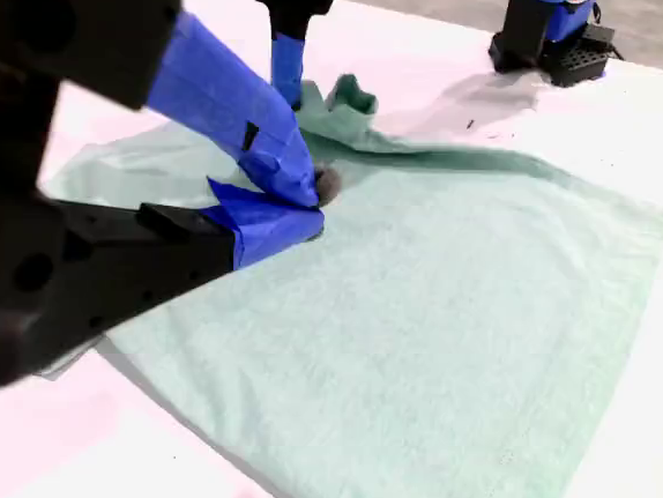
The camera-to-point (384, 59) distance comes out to 30.3 centimetres.
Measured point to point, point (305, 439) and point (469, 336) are 6.7 centimetres apart.
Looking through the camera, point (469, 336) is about 16.1 centimetres away.
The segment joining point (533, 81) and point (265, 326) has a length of 22.2 centimetres.
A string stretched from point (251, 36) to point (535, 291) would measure 28.0 centimetres.
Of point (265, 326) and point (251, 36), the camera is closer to point (265, 326).
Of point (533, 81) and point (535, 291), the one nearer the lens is point (535, 291).
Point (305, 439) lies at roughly 14.0 centimetres from the camera.
